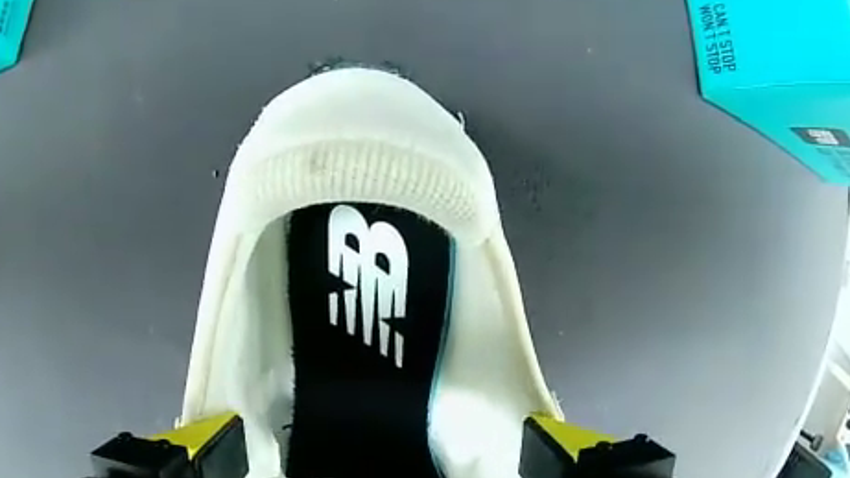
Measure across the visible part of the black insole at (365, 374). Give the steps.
Physical size ≈ 5.3 cm
Edges: (295, 374), (434, 374)
Size in the image = 434 - 295 = 139 px
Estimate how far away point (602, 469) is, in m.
0.07
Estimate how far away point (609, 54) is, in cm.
16.2
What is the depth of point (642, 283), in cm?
20.0
